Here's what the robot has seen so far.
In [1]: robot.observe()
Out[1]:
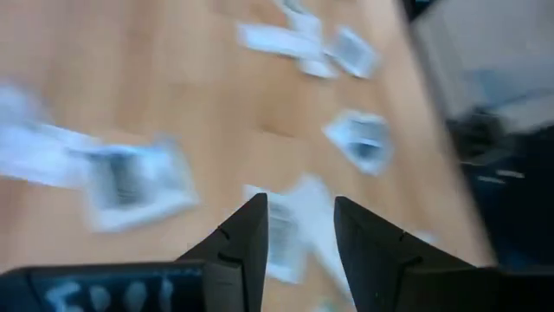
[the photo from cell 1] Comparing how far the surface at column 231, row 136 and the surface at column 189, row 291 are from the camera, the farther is the surface at column 231, row 136.
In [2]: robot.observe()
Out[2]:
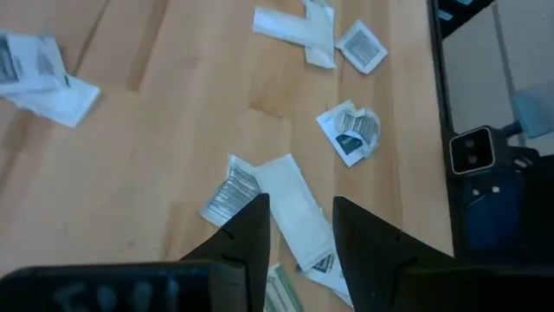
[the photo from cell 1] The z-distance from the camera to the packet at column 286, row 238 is 199 millimetres.
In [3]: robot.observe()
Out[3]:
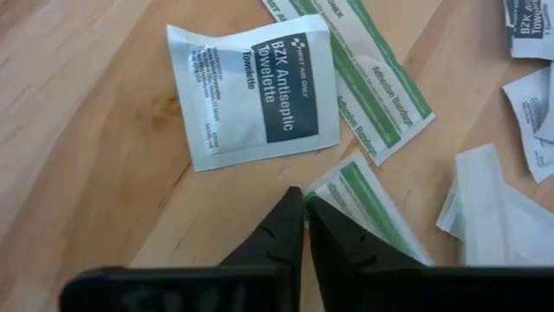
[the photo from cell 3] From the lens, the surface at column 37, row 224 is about 72 millimetres away.
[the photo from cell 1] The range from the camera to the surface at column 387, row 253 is 66 millimetres.
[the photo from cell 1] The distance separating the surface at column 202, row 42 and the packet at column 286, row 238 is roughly 178 millimetres.
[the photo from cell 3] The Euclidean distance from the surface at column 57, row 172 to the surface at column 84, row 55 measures 31 millimetres.
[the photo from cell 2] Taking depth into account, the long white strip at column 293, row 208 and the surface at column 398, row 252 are 170 millimetres apart.
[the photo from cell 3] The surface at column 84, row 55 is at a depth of 71 millimetres.
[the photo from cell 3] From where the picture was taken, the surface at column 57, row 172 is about 72 millimetres away.
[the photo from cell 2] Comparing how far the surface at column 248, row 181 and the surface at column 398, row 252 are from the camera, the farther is the surface at column 248, row 181.
